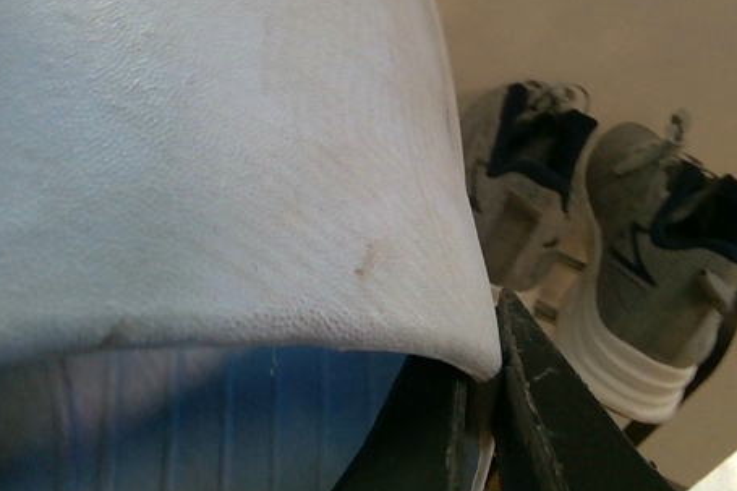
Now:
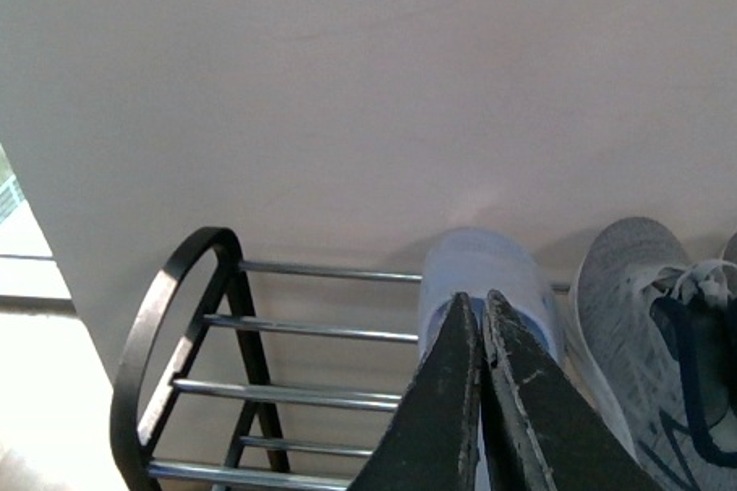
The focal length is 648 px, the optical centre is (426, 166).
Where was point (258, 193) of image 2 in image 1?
hidden
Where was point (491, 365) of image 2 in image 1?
on the gripper
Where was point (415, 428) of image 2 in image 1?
on the gripper
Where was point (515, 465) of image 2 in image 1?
on the gripper
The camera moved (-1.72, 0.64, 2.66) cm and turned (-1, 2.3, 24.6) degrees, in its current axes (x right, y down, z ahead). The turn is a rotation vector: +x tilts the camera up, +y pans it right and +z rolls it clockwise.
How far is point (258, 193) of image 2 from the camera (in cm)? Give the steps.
In image 1: hidden, so can't triangulate
Estimated depth ≈ 52.1 cm
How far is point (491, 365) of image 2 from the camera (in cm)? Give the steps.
In image 1: it moves with the camera, so can't triangulate
Estimated depth ≈ 8.2 cm
